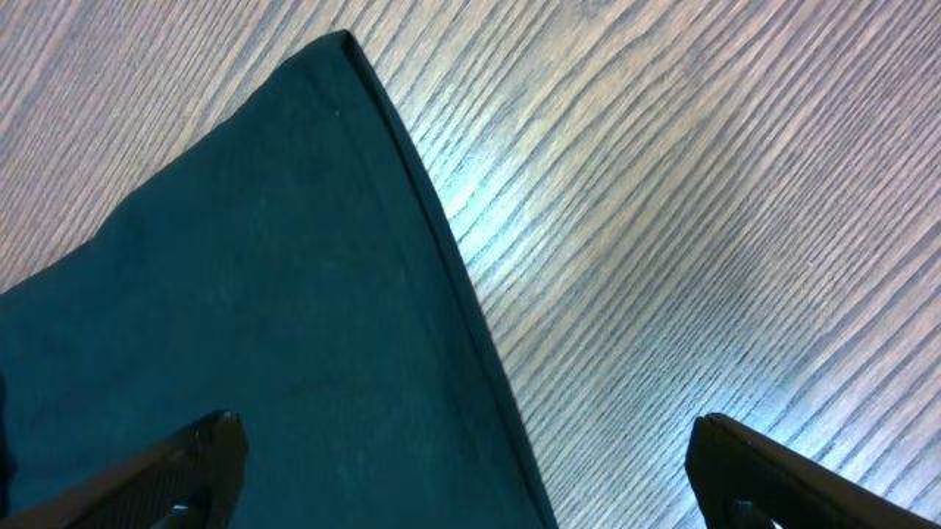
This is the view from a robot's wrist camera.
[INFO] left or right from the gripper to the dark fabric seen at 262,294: Left
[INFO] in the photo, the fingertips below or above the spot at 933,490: Above
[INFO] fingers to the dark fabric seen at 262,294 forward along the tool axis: 13 centimetres
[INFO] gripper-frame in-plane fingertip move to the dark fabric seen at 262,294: Left 10 centimetres and down 4 centimetres
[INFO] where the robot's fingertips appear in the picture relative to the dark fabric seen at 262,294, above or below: Below
